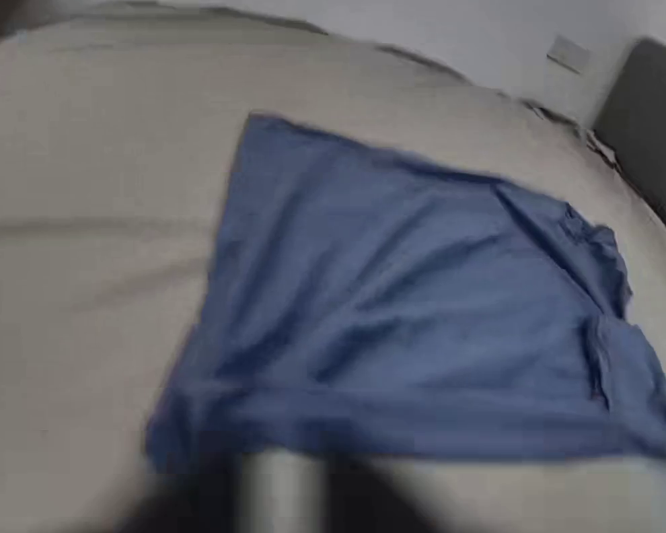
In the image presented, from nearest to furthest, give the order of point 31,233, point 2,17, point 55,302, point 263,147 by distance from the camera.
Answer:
point 55,302, point 31,233, point 263,147, point 2,17

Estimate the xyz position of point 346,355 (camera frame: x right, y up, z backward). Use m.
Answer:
(0.012, -0.071, -0.298)

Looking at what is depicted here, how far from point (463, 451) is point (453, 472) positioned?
1.8 cm

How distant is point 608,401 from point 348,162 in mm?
444

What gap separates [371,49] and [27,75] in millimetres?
986

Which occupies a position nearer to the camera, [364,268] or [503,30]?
[364,268]

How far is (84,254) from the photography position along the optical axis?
0.294 meters

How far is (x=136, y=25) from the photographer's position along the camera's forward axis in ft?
2.625

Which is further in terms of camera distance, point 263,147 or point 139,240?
point 263,147

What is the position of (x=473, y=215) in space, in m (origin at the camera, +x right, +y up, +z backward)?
(0.195, 0.070, -0.507)

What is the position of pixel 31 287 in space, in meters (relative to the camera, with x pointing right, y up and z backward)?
(-0.251, -0.019, -0.254)

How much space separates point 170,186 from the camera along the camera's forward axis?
1.276ft

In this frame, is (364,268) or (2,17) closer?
(364,268)

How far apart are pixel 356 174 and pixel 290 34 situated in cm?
76.7

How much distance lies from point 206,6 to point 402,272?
47.93 inches

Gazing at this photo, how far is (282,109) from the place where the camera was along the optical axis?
1.967ft

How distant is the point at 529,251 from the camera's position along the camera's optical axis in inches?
18.85

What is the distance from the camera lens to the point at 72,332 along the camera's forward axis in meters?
0.244

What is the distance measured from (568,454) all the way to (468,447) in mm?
131

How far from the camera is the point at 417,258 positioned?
0.395 m

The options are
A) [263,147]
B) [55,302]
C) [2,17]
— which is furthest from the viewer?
[2,17]

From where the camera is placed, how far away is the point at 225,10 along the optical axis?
1.066 meters

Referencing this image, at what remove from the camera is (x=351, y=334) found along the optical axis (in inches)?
12.23
